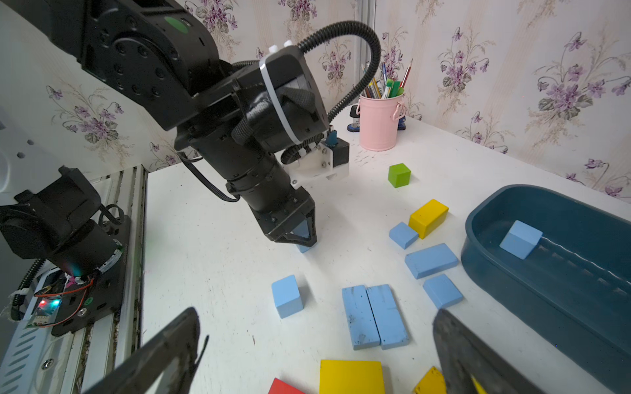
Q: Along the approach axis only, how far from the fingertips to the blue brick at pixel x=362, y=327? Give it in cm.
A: approx. 9.6 centimeters
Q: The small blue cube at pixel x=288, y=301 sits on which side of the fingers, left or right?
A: left
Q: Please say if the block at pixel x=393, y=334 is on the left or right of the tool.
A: right
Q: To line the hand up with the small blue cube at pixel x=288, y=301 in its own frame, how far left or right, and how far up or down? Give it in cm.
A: 3.6 centimeters left, 12.9 centimeters down
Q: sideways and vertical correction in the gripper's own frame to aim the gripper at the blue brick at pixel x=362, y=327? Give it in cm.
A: 4.8 centimeters right, 14.3 centimeters down
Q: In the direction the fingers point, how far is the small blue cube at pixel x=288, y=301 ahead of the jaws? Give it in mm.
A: approx. 115 millimeters
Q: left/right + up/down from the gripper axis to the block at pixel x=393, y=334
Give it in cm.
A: 7.9 centimeters right, 14.2 centimeters down
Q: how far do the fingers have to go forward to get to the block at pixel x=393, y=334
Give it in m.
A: approx. 0.088 meters
